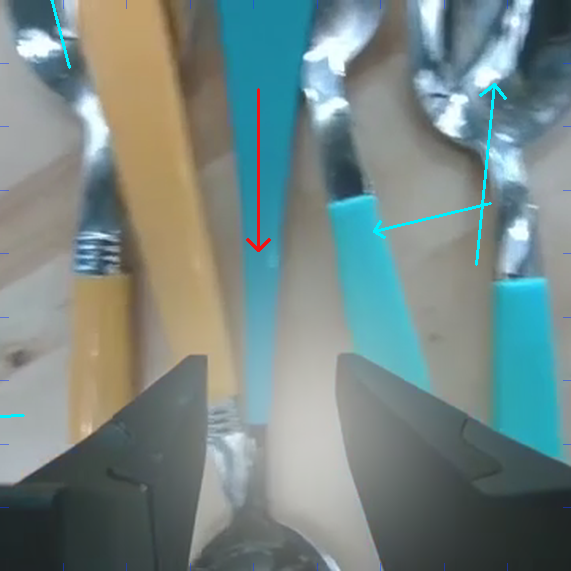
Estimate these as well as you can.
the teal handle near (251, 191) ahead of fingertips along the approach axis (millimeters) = 14
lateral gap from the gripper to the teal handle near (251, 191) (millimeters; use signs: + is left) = 6
